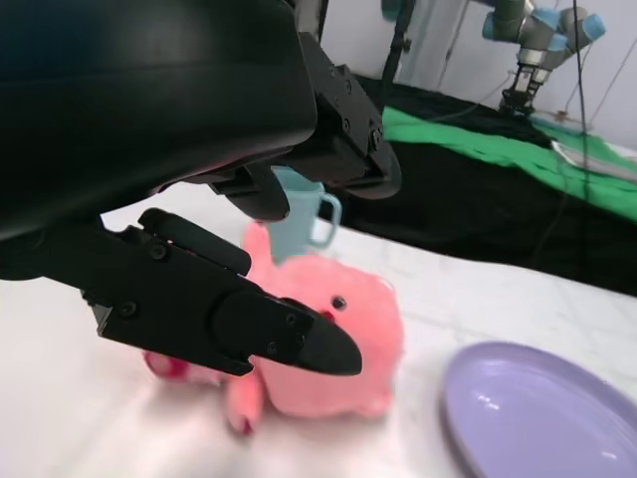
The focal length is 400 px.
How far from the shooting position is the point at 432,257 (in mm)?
593

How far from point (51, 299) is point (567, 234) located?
91.9cm

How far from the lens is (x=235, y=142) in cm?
7.3

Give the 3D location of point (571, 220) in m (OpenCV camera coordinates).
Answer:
(0.529, -0.039, 0.836)

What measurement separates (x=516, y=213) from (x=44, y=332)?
2.750 ft

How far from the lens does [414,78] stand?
1.720m

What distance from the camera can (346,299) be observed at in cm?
27.7

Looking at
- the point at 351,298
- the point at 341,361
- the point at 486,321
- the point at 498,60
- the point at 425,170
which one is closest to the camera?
the point at 341,361

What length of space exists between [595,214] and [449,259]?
1.491ft

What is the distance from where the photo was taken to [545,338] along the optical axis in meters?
0.468

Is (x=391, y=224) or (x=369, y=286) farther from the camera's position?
(x=391, y=224)

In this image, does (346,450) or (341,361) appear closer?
(341,361)

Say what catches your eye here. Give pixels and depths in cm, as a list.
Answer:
- doll (363, 324): 27.3 cm
- plate (537, 419): 34.7 cm

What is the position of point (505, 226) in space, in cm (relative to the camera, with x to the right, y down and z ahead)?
(39.3, -2.7, 85.4)

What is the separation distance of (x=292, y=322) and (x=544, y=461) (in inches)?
12.45

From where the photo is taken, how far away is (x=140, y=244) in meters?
0.082

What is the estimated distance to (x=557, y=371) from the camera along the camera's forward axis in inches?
15.46

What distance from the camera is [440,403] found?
342 mm
